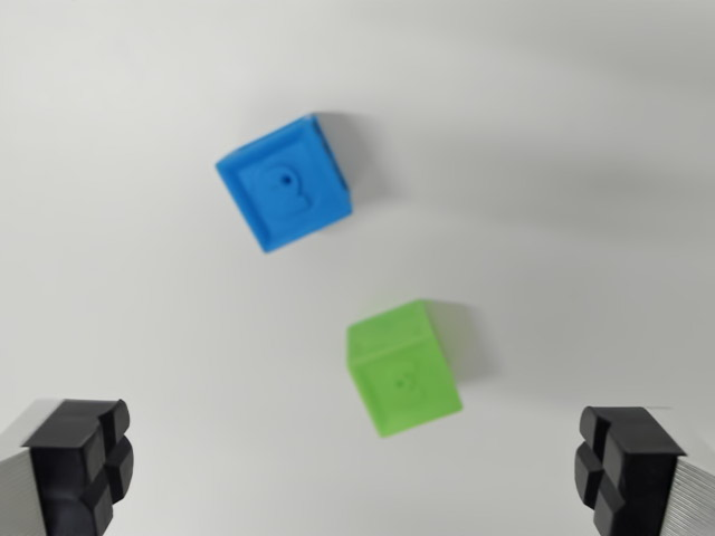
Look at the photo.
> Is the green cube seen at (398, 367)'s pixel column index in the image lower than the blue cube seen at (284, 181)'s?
No.
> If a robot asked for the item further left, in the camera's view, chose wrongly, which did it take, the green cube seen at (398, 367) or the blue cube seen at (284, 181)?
The green cube.
